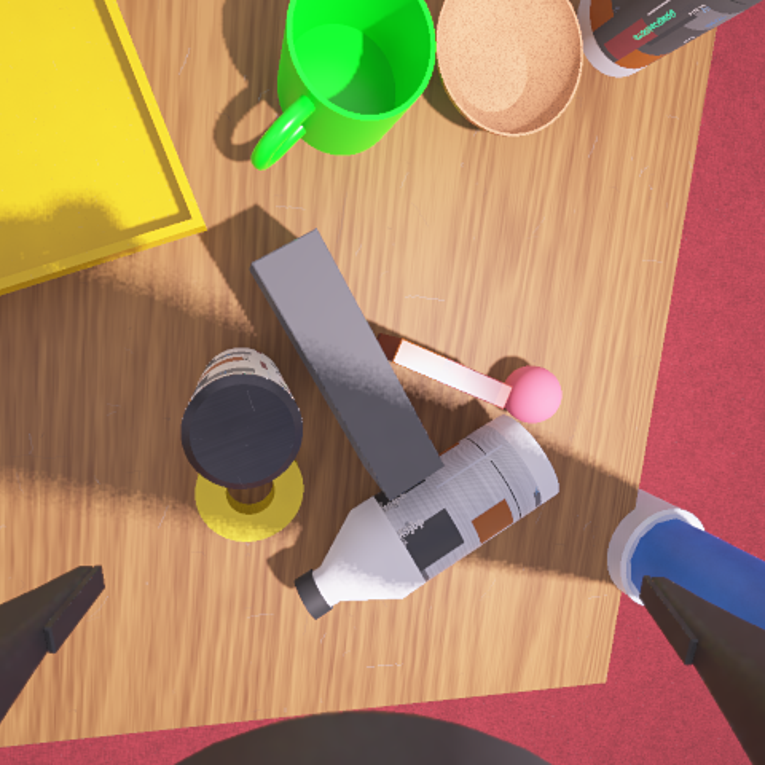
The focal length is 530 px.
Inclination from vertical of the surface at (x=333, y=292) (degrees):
90
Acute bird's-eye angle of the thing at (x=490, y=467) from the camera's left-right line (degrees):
29
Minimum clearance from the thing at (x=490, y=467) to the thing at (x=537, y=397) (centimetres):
0.7
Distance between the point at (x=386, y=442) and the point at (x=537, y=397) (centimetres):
12.3
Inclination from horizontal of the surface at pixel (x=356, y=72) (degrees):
0
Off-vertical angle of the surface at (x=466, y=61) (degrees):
90
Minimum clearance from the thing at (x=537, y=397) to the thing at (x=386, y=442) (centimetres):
7.2
